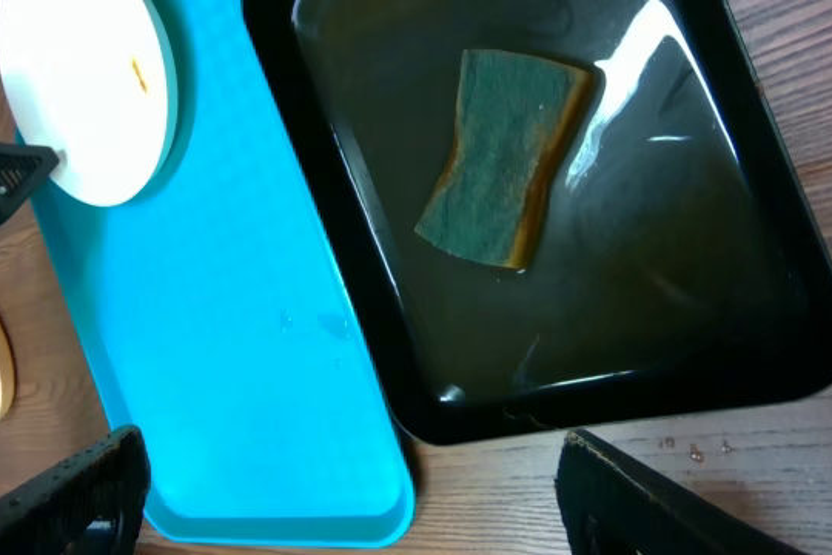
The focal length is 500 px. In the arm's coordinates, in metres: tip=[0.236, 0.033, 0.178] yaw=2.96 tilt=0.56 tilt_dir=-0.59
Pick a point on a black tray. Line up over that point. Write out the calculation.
Black tray: at (670, 315)
Where the gripper would land: (534, 279)
Error right in the picture: about 0.060 m
Error up in the picture: about -0.009 m
Picture right, in the arm's axes = (cos(yaw), sin(yaw)) = (cos(2.96), sin(2.96)) = (-0.984, 0.181)
Picture up, in the arm's axes = (-sin(yaw), cos(yaw)) = (-0.181, -0.984)
Move = error right * picture right + error up * picture up = 0.060 * (-0.984, 0.181) + (-0.009) * (-0.181, -0.984) = (-0.057, 0.020) m
Target = tip + move = (0.236, 0.033) + (-0.057, 0.020) = (0.179, 0.053) m
Length of the move = sqrt((-0.057)^2 + 0.020^2) = 0.060 m
Lined up before the move (within 0.02 m)? 0.060 >= 0.02, so no
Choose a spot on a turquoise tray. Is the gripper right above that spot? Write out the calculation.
Turquoise tray: at (219, 332)
Where the gripper would land: (534, 279)
Error right in the picture: about -0.224 m
Error up in the picture: about -0.069 m
Picture right, in the arm's axes = (cos(yaw), sin(yaw)) = (cos(2.96), sin(2.96)) = (-0.984, 0.181)
Picture up, in the arm's axes = (-sin(yaw), cos(yaw)) = (-0.181, -0.984)
Move = error right * picture right + error up * picture up = -0.224 * (-0.984, 0.181) + (-0.069) * (-0.181, -0.984) = (0.233, 0.027) m
Target = tip + move = (0.236, 0.033) + (0.233, 0.027) = (0.469, 0.060) m
Length of the move = sqrt(0.233^2 + 0.027^2) = 0.235 m
Lined up (within 0.02 m)? 0.235 >= 0.02, so no
